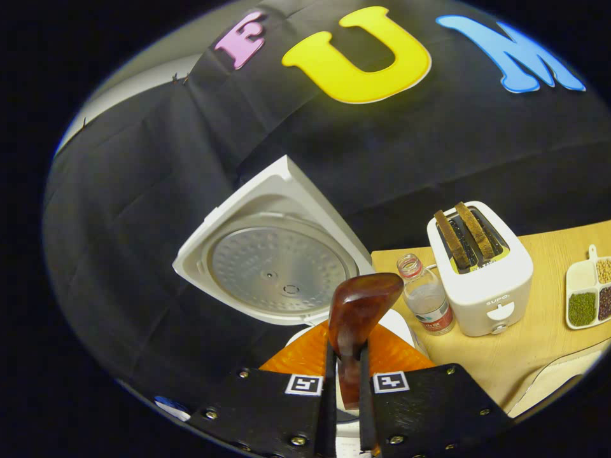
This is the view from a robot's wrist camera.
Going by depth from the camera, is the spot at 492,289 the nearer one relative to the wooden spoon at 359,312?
no
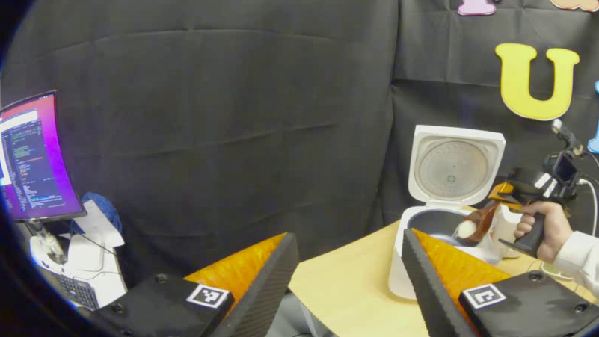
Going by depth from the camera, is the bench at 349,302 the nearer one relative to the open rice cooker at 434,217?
yes
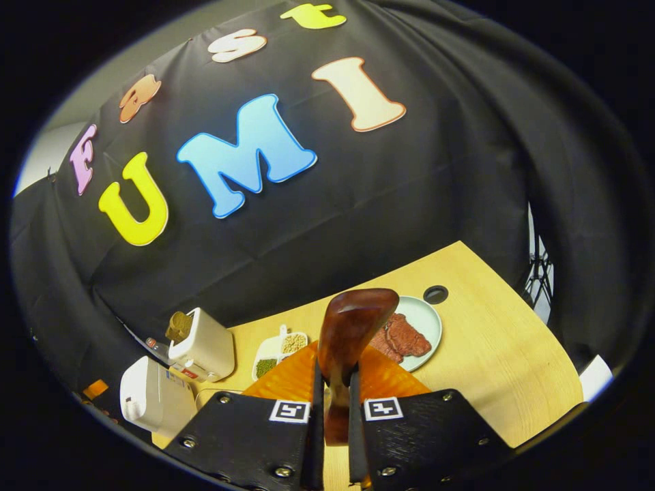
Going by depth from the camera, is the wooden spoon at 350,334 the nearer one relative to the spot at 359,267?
yes
